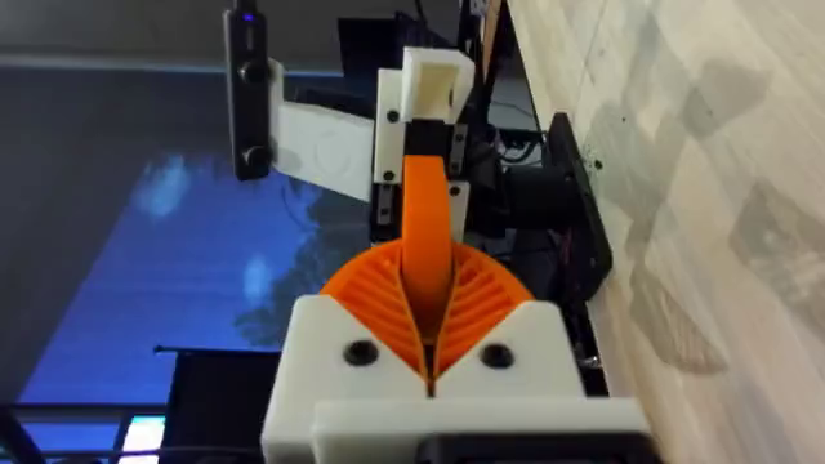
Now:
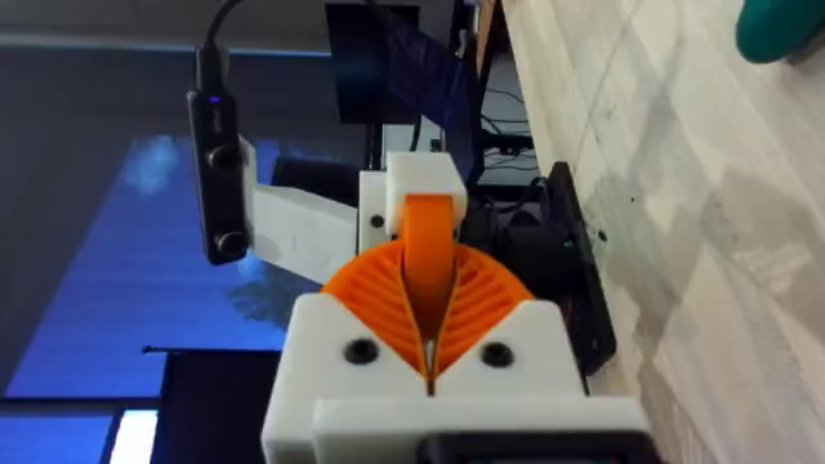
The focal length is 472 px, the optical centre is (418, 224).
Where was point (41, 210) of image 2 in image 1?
[59, 220]
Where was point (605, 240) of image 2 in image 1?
[600, 167]
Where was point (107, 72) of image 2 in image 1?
[126, 90]
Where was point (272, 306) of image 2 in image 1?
[281, 314]
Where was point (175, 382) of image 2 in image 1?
[185, 384]
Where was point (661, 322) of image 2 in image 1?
[652, 222]
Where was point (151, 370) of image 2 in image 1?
[161, 373]
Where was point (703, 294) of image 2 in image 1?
[686, 180]
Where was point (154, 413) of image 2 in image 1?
[161, 419]
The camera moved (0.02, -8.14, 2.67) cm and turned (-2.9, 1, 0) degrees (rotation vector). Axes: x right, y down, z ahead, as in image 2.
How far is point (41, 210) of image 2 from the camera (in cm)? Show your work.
Same point in image 1: (59, 220)
Lens distortion: small
With the camera's turn undone = (59, 220) rotated by (2.9, -1, 0) degrees = (45, 196)
Shift in y = 196 − 210 = -14 px
Pixels from centre = 196 − 224 = -28 px
Depth = (focal length × move down − pixels from centre × move ahead) / shift = (472 × (-8.14) − (-28) × 2.67) / (-14) = (-3842.08 − (-74.76)) / (-14) = -3767.32 / (-14) = 269.1 cm
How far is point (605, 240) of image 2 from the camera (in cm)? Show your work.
Same point in image 1: (600, 167)
Lens distortion: small
With the camera's turn undone = (600, 167) rotated by (2.9, -1, 0) degrees = (592, 143)
Shift in y = 143 − 240 = -97 px
Pixels from centre = 143 − 224 = -81 px
Depth = (focal length × move down − pixels from centre × move ahead) / shift = (472 × (-8.14) − (-81) × 2.67) / (-97) = (-3842.08 − (-216.27)) / (-97) = -3625.81 / (-97) = 37.4 cm
